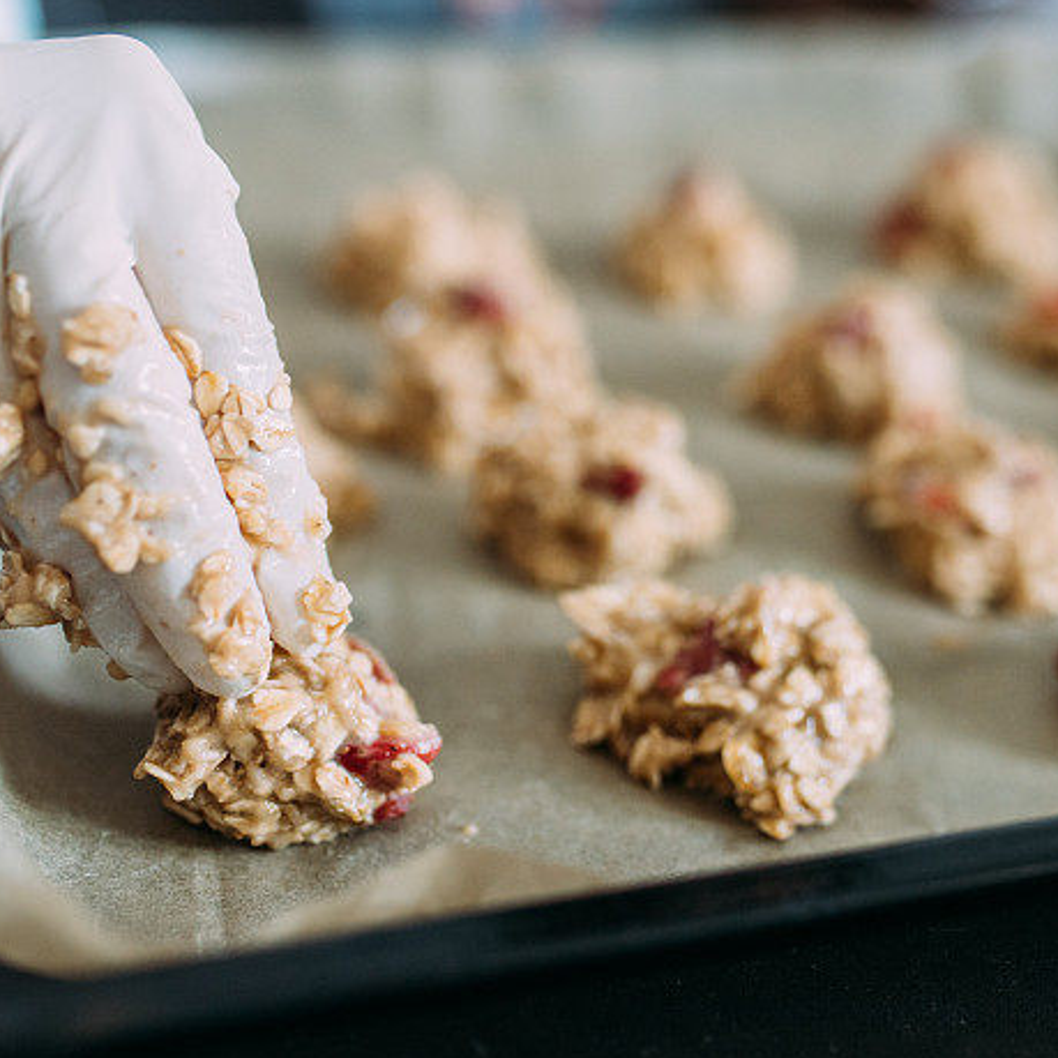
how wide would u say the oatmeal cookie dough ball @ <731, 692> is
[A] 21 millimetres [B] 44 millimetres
B
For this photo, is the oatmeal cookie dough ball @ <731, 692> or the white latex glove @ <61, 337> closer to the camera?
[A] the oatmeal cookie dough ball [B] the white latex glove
B
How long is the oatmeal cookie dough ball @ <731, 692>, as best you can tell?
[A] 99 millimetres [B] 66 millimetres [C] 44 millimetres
B
